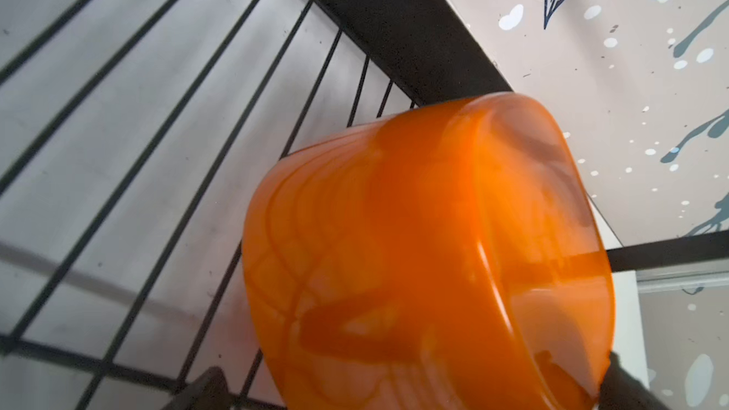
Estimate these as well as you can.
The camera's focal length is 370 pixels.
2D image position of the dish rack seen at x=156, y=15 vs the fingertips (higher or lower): higher
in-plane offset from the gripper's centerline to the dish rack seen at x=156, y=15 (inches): left by 3.6, up by 2.9
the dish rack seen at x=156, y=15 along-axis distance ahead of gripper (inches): 3.2
